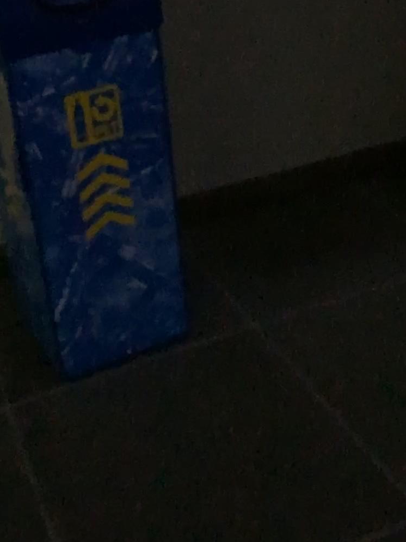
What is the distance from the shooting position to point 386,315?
2.38 metres

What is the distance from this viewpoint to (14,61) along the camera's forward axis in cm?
179

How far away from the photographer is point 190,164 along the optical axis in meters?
2.88

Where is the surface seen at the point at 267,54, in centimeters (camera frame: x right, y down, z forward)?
(21, -70, 281)

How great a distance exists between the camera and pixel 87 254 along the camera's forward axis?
209 cm

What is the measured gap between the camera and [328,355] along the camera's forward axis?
7.35ft

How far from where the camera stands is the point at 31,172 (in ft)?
6.34

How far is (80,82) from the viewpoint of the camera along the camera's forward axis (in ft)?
6.18

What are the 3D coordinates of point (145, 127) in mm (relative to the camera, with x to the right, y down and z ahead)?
(-133, -332, 2007)

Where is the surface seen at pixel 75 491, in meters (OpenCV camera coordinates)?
(-0.27, 0.46, 1.91)

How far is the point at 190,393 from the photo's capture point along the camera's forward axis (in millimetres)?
2157

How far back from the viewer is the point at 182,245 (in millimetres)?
2743

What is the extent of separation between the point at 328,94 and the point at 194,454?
1.48 meters
